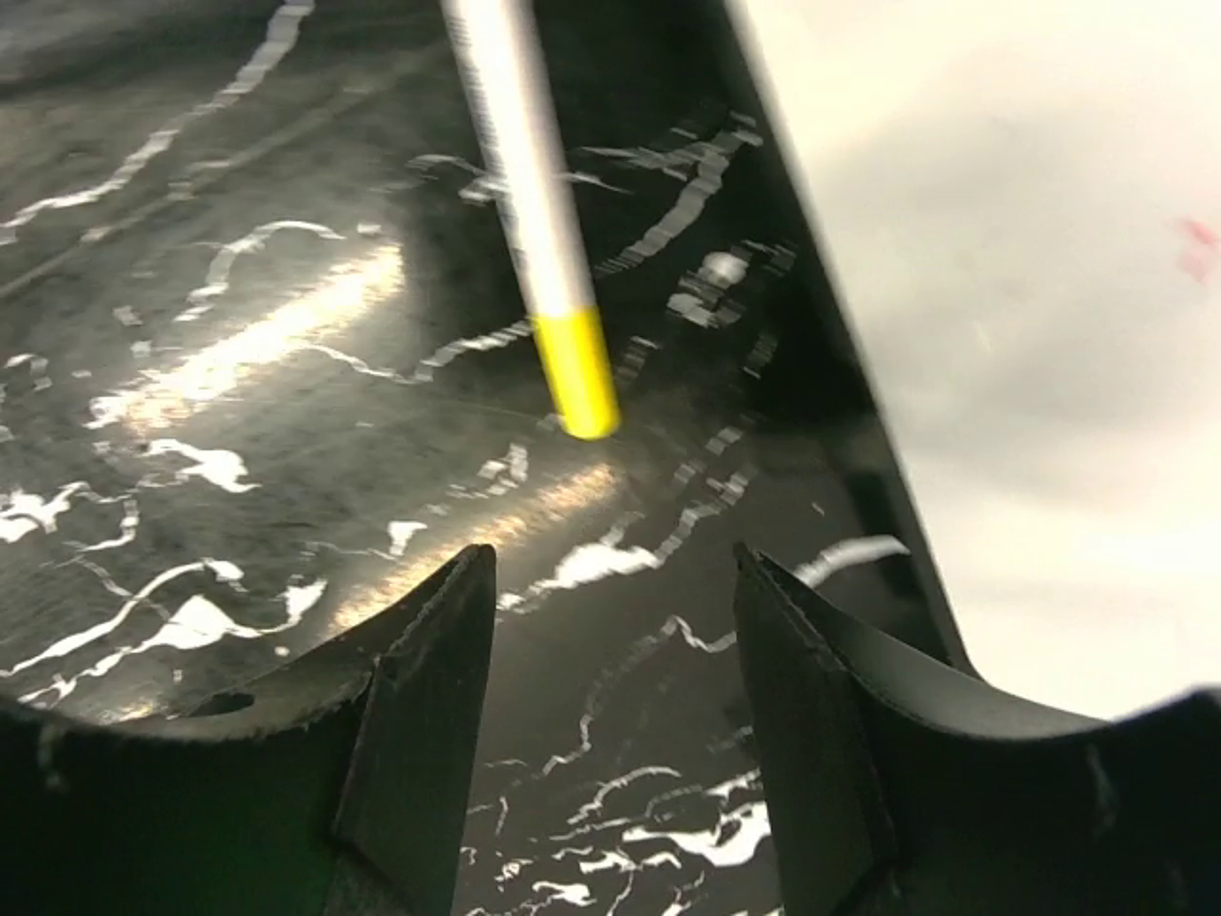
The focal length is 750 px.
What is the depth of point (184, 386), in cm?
17.1
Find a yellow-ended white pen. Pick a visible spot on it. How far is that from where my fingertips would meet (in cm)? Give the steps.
Where the fingertips would meet: pixel (609, 563), depth ≈ 14.9 cm
Yellow-ended white pen: pixel (493, 33), depth ≈ 14.4 cm
Forward = object depth − fingertip depth = 14.4 − 14.9 = -0.5 cm
Right of the fingertips ≈ -2.3 cm
Down from the fingertips ≈ -10.4 cm
Distance = √(forward² + right² + down²) = √((-0.5)² + (-2.3)² + (-10.4)²) = 10.7 cm
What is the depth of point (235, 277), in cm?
16.2
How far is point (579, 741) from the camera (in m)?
0.232
